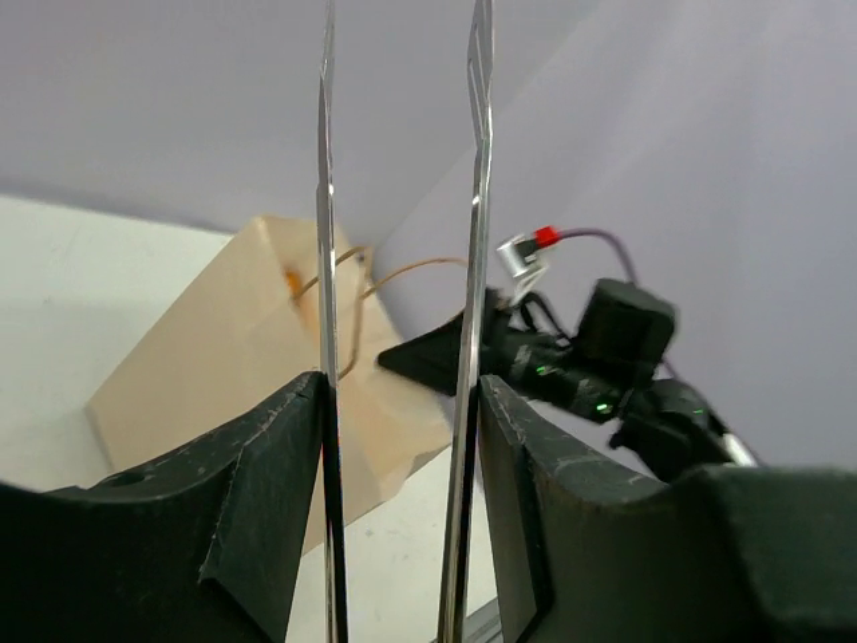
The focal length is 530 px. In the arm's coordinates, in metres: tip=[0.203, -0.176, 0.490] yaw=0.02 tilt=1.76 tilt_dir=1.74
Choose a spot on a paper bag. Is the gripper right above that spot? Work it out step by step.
Paper bag: pixel (233, 338)
Spot straight below the gripper: below the image
Offset right in the image: about -0.011 m
Offset up in the image: about 0.224 m
Image right, in the arm's axes = (cos(yaw), sin(yaw)) = (cos(0.02), sin(0.02)) = (1.000, 0.020)
Image up, in the arm's axes = (-sin(yaw), cos(yaw)) = (-0.020, 1.000)
Move = offset right * image right + offset up * image up = -0.011 * (1.000, 0.020) + 0.224 * (-0.020, 1.000) = (-0.015, 0.224) m
New position = tip + move = (0.203, -0.176) + (-0.015, 0.224) = (0.188, 0.048) m
Length of the move = sqrt((-0.015)^2 + 0.224^2) = 0.225 m
Lined up (within 0.02 m)? 0.225 >= 0.02, so no
